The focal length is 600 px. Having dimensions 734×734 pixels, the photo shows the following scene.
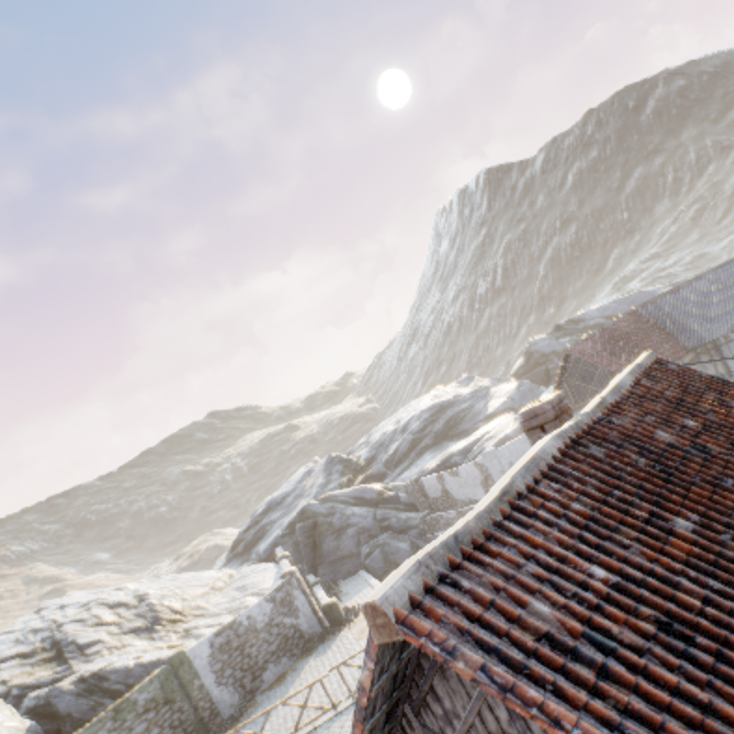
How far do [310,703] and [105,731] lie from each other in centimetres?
651

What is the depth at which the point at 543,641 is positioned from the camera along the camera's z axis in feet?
12.7

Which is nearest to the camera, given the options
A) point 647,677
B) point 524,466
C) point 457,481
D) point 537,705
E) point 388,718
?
point 537,705

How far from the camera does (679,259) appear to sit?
78717 millimetres

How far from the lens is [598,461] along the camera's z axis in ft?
20.5

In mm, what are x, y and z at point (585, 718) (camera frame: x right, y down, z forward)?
(1351, 2174, 3333)

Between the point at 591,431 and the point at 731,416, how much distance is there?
2570 millimetres

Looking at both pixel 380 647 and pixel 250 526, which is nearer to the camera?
pixel 380 647

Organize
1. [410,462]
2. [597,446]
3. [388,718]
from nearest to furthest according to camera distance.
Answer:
1. [388,718]
2. [597,446]
3. [410,462]

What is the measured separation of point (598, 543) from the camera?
490cm

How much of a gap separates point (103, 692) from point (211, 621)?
6.77 m

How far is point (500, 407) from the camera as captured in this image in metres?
43.3

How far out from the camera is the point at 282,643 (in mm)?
23280

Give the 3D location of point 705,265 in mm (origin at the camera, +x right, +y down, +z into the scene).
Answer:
(40092, -11552, 70099)

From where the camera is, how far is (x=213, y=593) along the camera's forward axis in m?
34.1

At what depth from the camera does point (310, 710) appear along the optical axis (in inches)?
702

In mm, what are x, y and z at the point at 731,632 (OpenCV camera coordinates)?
(2782, 2032, 4133)

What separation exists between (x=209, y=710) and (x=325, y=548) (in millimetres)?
14758

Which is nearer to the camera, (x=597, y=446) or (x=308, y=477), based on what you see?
(x=597, y=446)

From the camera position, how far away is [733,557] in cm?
492

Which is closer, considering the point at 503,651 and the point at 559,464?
the point at 503,651

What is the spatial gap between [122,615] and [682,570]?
30.2 m

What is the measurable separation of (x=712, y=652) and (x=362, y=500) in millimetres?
32861
